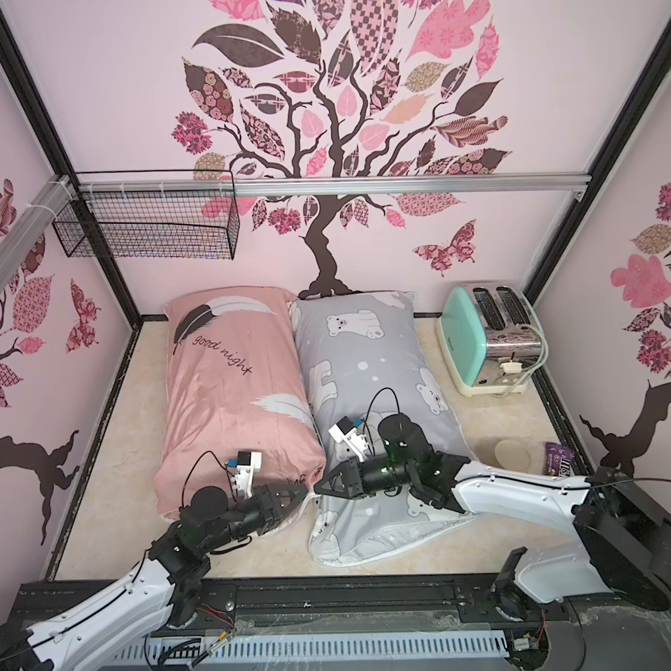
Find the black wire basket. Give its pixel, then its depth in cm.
(155, 218), 97.8 cm
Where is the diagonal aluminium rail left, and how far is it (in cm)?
(55, 197), 84.6 cm
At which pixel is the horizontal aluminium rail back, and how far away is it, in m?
(164, 185), 0.927 m
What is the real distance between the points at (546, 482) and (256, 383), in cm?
57.4
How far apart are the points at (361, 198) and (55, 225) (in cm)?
68.6
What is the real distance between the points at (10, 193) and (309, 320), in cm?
67.1
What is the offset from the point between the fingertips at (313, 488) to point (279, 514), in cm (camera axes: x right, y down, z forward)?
-5.9, 2.7, -5.6
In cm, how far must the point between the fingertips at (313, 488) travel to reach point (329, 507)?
9.8
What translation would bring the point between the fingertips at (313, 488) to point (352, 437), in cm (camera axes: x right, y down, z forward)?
7.2, -9.4, 0.3
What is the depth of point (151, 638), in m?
0.72
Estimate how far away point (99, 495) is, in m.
0.90
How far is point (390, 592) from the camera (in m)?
0.78
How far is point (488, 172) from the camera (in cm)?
95.9
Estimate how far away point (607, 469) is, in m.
0.48
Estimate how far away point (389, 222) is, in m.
1.06
